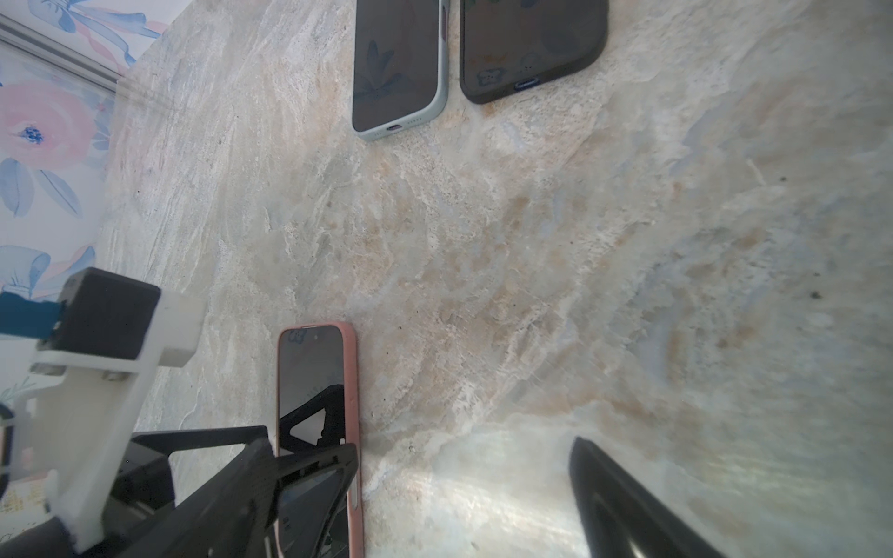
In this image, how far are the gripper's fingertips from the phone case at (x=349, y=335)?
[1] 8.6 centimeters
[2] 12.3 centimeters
2
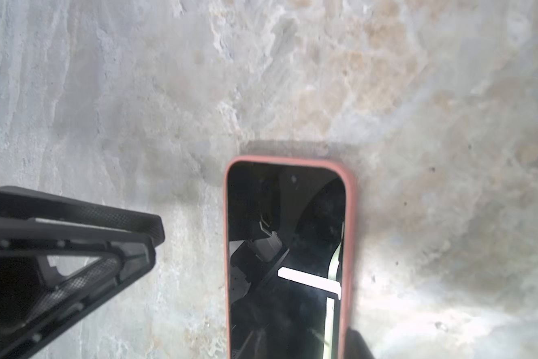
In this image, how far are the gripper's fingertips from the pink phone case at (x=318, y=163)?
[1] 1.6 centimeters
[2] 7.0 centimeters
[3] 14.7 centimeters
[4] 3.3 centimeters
2
